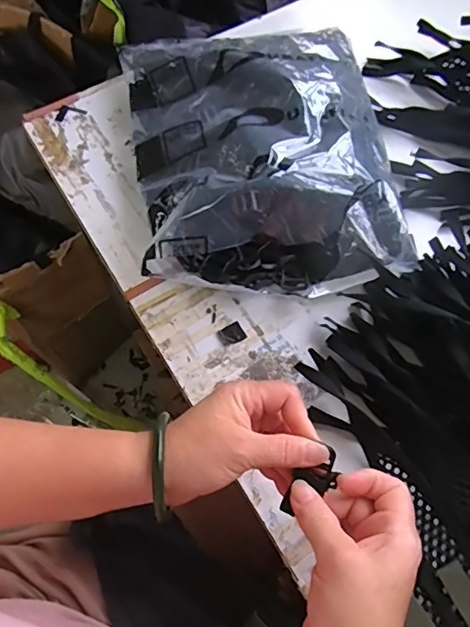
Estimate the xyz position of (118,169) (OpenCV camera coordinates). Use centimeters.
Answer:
(-13.0, -16.2, 56.0)

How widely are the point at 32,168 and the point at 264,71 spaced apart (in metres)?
0.616

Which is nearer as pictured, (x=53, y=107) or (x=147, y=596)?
(x=147, y=596)

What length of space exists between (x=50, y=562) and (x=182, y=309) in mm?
254

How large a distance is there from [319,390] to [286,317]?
77 millimetres

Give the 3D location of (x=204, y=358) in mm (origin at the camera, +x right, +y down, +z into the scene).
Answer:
(-28, 42, 471)

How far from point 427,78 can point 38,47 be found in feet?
2.428

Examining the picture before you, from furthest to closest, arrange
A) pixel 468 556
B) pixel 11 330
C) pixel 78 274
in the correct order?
pixel 11 330 → pixel 78 274 → pixel 468 556

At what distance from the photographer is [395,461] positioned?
42.2cm

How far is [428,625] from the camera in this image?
1.249ft

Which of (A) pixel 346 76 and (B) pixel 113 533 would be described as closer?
(B) pixel 113 533

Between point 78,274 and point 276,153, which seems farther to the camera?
point 78,274

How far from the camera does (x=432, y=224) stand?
0.534m

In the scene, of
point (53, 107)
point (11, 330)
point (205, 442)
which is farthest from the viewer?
point (11, 330)

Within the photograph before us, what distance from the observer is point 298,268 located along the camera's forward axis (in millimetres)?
507

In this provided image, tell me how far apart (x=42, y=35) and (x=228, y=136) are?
0.684m

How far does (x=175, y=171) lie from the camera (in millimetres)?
507

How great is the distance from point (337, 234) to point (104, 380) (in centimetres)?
88.6

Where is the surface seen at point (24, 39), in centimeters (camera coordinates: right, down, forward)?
(-41.2, -53.5, 97.6)

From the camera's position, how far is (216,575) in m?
0.437

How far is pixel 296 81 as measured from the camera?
50.8cm

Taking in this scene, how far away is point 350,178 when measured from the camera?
454mm

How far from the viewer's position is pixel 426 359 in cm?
46.5
